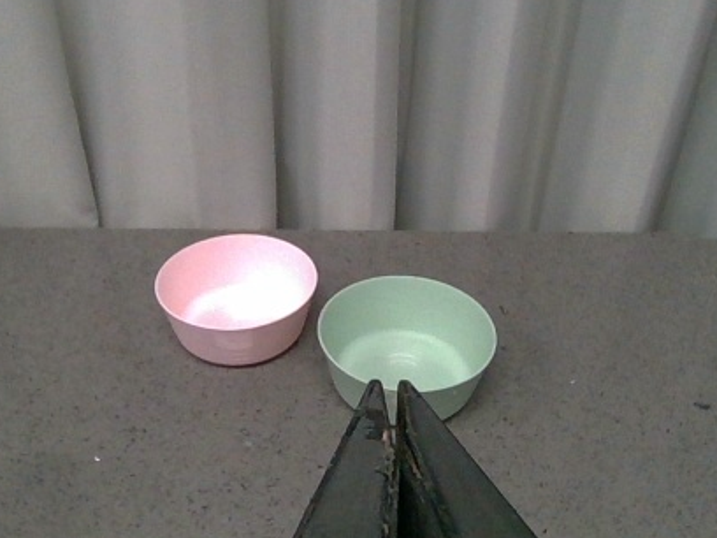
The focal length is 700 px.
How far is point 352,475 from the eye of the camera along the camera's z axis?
0.259ft

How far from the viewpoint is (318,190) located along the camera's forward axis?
663mm

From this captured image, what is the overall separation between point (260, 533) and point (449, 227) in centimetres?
39.5

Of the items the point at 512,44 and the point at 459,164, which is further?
the point at 459,164

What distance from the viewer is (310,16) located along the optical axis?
1.873ft

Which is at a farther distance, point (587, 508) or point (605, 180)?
point (605, 180)

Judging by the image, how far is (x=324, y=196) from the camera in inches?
26.17

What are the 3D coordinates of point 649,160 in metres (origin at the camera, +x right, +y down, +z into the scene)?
(0.265, -0.099, 0.651)

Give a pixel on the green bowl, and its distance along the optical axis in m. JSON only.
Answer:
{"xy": [408, 338], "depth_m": 0.524}

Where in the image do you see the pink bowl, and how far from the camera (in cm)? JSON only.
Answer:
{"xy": [238, 296], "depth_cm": 56.2}

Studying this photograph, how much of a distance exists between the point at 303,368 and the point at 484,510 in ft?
1.424

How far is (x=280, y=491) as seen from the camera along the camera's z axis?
1.355ft

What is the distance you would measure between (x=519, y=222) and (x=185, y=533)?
0.464 meters

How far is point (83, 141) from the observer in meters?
0.621

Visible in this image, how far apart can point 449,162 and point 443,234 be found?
0.069 m

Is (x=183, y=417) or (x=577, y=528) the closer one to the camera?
(x=577, y=528)

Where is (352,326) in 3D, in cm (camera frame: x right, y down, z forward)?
(-0.5, 4.1, 50.8)

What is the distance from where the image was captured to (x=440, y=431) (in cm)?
8.8

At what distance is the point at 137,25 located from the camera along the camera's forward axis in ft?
1.795
